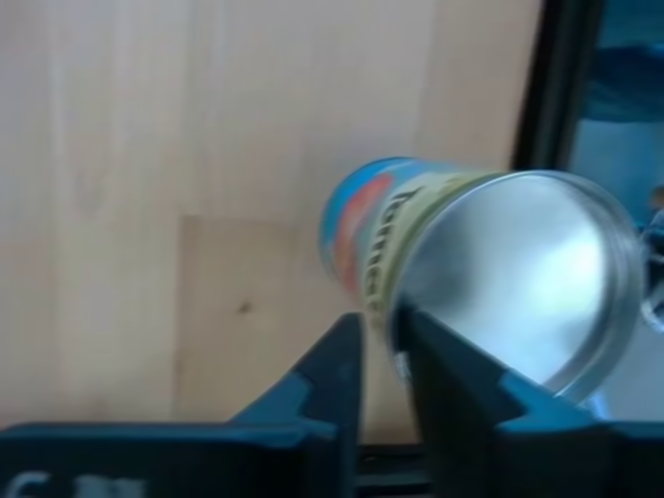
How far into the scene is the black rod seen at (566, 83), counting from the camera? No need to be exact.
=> 18 cm
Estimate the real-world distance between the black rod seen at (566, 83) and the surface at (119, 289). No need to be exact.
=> 20 cm
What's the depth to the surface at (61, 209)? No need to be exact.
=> 17 cm
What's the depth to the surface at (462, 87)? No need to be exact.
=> 18 cm
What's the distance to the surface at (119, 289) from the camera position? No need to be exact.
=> 18 cm
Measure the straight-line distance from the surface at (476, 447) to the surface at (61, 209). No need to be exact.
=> 17 cm
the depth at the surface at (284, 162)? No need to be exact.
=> 18 cm
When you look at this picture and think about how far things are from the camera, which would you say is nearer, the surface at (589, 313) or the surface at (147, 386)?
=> the surface at (589, 313)
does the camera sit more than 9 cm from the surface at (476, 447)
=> no
